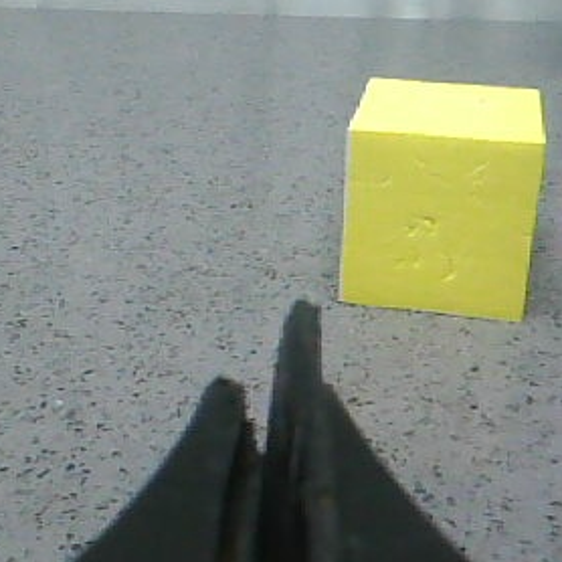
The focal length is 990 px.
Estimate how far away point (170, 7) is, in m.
0.749
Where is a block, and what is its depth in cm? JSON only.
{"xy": [443, 156], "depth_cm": 30.3}
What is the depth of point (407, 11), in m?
0.744
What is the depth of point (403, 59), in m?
0.630
